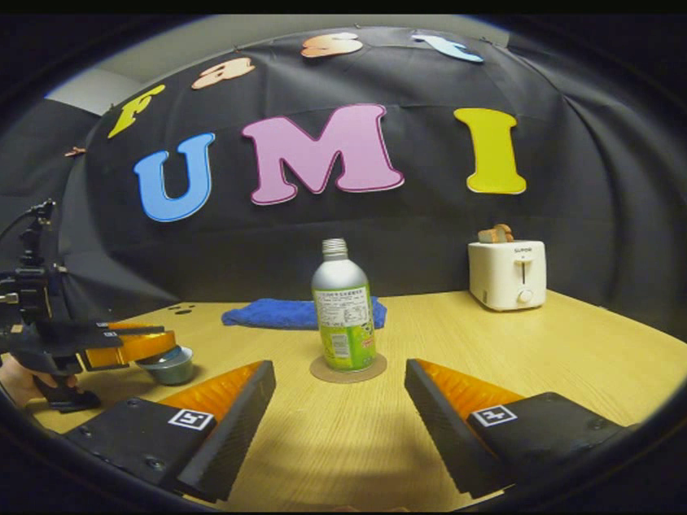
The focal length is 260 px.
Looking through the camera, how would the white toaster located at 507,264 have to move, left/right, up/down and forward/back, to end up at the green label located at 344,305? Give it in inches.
11.7 inches left, 2.1 inches down, 5.2 inches back

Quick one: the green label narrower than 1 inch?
No

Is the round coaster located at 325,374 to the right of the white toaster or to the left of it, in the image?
Left

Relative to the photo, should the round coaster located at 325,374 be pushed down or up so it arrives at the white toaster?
Up

